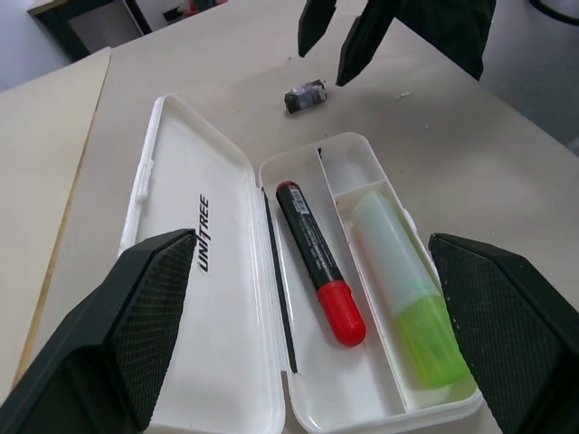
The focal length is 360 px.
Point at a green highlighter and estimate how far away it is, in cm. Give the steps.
Location: (414, 300)
Edge pixels: (385, 299), (431, 278)
Apparent size = √((431 - 385)² + (299 - 278)²) = 51 px
Physical size ≈ 2.5 cm
Depth = focal length × physical size / apparent size = 360 × 2.5 / 51 = 17.6 cm
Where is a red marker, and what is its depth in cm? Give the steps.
Location: (335, 294)
Edge pixels: (307, 269), (333, 257)
Apparent size = √((333 - 307)² + (269 - 257)²) = 29 px
Physical size ≈ 1.6 cm
Depth = focal length × physical size / apparent size = 360 × 1.6 / 29 = 19.9 cm
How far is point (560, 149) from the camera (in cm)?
22.5
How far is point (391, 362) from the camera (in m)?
0.167
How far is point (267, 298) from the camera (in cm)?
19.8
